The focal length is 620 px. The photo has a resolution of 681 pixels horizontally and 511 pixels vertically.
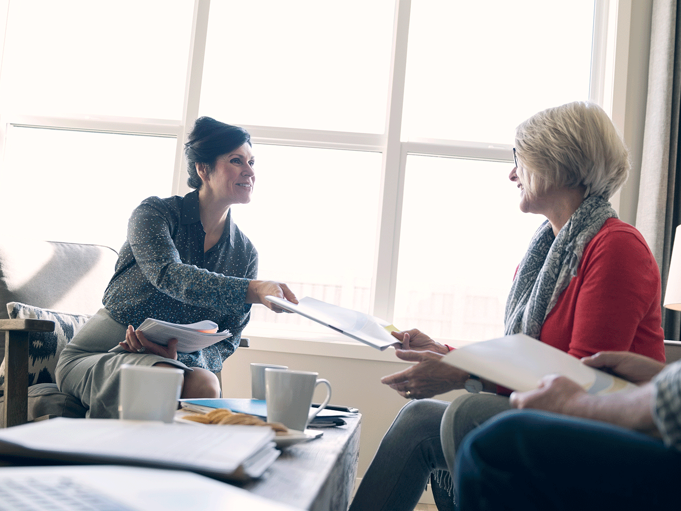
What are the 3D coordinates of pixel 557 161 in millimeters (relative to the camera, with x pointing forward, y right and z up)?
(1511, 539, 233)

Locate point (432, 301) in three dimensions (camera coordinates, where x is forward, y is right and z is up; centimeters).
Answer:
(298, 45, -22)

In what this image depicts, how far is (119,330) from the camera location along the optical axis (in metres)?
1.98

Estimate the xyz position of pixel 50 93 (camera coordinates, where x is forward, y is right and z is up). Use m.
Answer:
(3.29, -1.49, 0.83)

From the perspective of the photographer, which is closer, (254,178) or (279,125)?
(254,178)

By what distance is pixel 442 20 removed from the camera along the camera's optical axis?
3.13 meters

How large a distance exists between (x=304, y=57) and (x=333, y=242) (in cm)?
97

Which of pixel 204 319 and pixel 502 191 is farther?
pixel 502 191

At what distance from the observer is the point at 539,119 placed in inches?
61.3

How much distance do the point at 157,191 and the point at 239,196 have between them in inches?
41.9

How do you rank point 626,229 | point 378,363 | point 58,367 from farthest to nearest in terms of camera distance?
1. point 378,363
2. point 58,367
3. point 626,229

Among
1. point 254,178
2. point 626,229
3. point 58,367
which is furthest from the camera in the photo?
point 254,178

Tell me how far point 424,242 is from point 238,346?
113cm

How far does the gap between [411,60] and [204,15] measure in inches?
41.2

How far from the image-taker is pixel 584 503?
58 cm

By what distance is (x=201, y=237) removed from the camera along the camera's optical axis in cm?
220

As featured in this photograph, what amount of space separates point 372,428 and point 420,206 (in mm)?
1075

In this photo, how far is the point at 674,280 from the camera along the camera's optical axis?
234 centimetres

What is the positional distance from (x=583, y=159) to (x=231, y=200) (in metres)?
1.24

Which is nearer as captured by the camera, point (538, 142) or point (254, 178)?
point (538, 142)

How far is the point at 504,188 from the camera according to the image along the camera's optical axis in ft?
9.90

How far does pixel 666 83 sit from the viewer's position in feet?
8.87

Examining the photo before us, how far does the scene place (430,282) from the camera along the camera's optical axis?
299 centimetres
